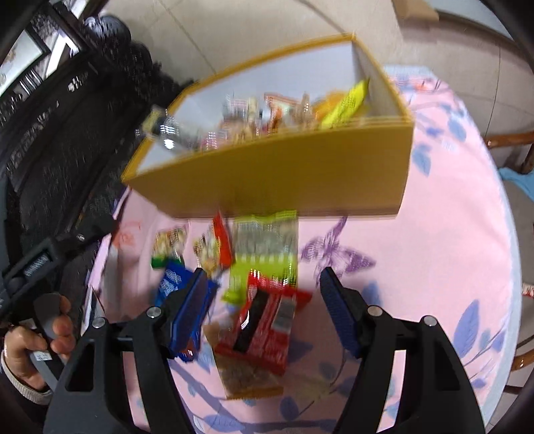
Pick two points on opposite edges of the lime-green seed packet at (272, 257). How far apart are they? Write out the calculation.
Actual size ≈ 6.5 cm
Endpoints: (235, 256), (297, 258)
Size in the image = √((297 − 235)² + (258 − 256)²) = 62 px
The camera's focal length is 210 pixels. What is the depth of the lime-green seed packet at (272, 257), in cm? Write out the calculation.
Depth = focal length × actual size / size in the image = 210 × 6.5 / 62 = 22.0 cm
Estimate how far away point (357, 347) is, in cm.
6.1
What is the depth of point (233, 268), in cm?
20.8
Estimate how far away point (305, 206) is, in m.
0.199
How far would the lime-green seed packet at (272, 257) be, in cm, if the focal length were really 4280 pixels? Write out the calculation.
Depth = focal length × actual size / size in the image = 4280 × 6.5 / 62 = 448.7 cm
